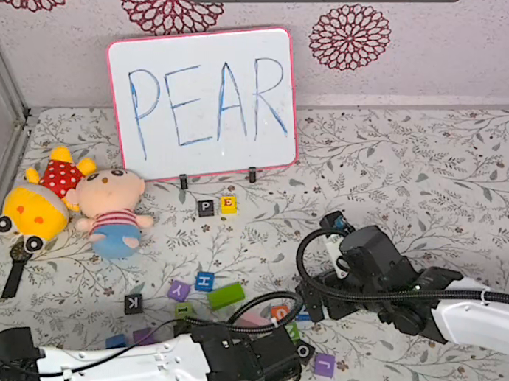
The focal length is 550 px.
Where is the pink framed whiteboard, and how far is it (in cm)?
(206, 102), 106.2 cm
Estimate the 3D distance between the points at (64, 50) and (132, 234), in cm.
45.2
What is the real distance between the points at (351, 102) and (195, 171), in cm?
41.7
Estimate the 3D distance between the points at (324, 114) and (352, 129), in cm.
7.3
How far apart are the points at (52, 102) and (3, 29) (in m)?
0.206
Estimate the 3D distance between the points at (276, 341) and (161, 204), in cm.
48.6
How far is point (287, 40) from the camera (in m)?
1.041
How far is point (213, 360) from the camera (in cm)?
57.8
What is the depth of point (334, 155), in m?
1.160
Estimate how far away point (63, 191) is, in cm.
102.2
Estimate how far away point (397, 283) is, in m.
0.691
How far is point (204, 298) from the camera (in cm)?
94.9
